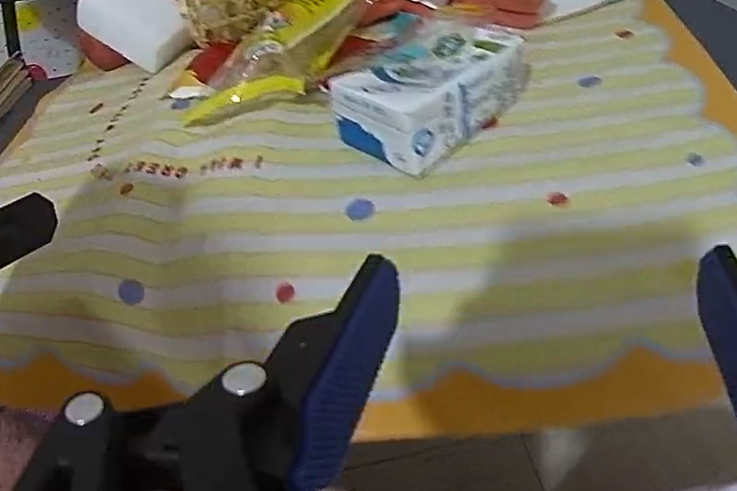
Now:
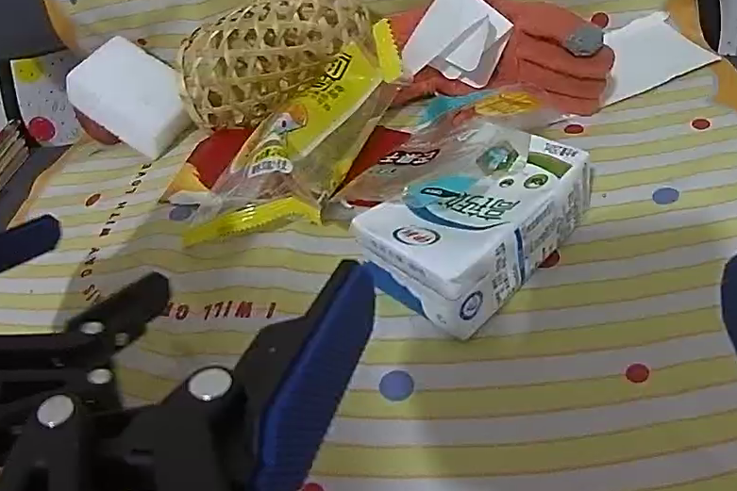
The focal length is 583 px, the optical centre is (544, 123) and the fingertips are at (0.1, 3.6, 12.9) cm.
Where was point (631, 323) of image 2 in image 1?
[556, 164]
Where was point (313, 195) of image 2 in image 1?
[297, 74]
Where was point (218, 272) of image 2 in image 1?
[213, 140]
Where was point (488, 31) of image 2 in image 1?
out of view
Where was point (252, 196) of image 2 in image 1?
[244, 76]
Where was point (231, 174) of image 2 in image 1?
[226, 68]
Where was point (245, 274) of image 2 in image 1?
[237, 139]
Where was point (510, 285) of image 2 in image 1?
[456, 135]
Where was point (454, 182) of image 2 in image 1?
[412, 57]
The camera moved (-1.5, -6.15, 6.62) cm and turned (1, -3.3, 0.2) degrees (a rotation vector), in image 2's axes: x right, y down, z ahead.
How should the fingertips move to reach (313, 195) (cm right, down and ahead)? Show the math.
Match in image 1: (297, 74)
Lens distortion: too large to triangulate
Depth by eye ~ 28.1 cm
Right of the camera ~ -11.8 cm
Down from the camera ~ 3.7 cm
From the fingertips = (right, down, depth) - fingertips = (-11.8, 3.7, 28.1) - (0.1, 3.6, 12.9) = (-11.9, 0.1, 15.2) cm
Would the fingertips close on that exact spot? no
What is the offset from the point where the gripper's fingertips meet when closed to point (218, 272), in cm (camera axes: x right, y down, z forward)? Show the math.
Match in image 1: (213, 140)
Lens distortion: too large to triangulate
Depth by eye ~ 26.5 cm
Right of the camera ~ -17.1 cm
Down from the camera ~ 7.9 cm
From the fingertips = (right, down, depth) - fingertips = (-17.1, 7.9, 26.5) - (0.1, 3.6, 12.9) = (-17.2, 4.3, 13.6) cm
Would the fingertips close on that exact spot? no
